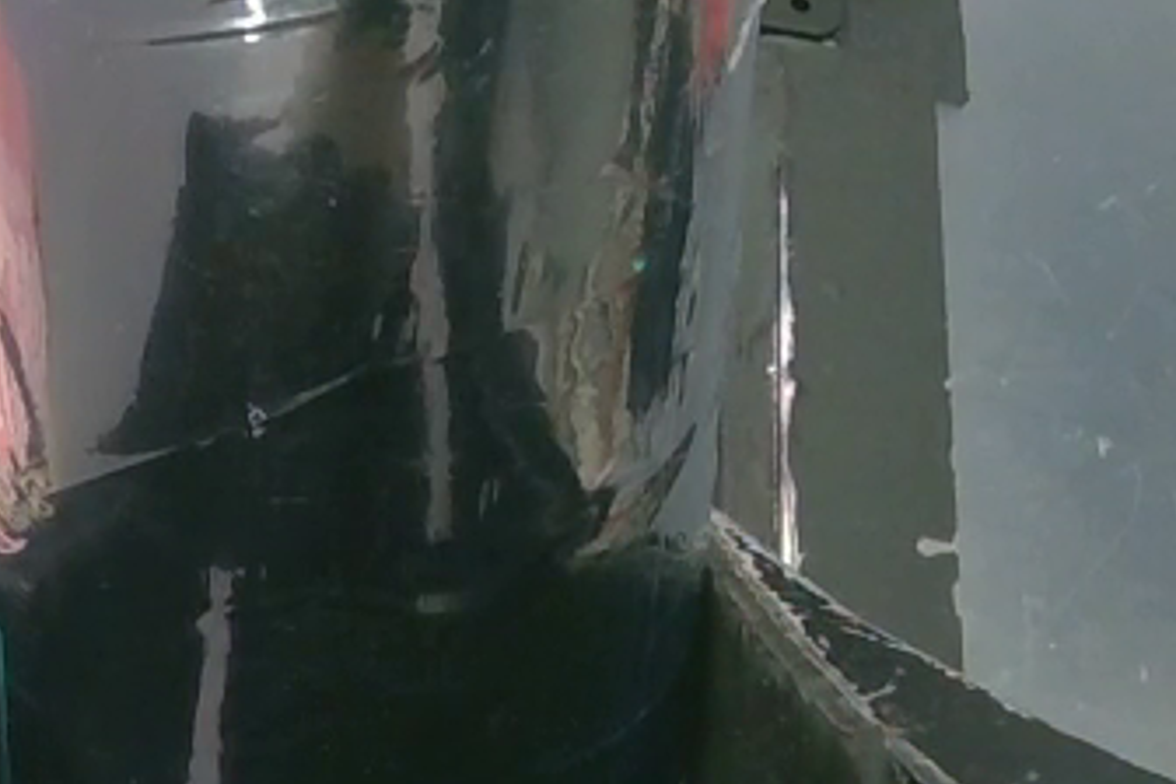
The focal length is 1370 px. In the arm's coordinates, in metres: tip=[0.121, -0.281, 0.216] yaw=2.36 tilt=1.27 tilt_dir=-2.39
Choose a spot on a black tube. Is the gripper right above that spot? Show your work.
Black tube: pixel (348, 316)
Going straight down, the gripper lands at: (353, 534)
Error right in the image ≈ -0.005 m
Error up in the image ≈ -0.004 m
Image right, in the arm's axes = (cos(yaw), sin(yaw)) = (cos(2.36), sin(2.36)) = (-0.710, 0.704)
Image up, in the arm's axes = (-sin(yaw), cos(yaw)) = (-0.704, -0.710)
Move = error right × image right + error up × image up = -0.005 × (-0.710, 0.704) + (-0.004) × (-0.704, -0.710) = (0.006, -0.001) m
Goal = tip + move = (0.121, -0.281) + (0.006, -0.001) = (0.127, -0.282) m
Distance to move = √(0.006² + (-0.001)²) = 0.006 m
Lined up (within 0.02 m)? 0.006 < 0.02, so yes
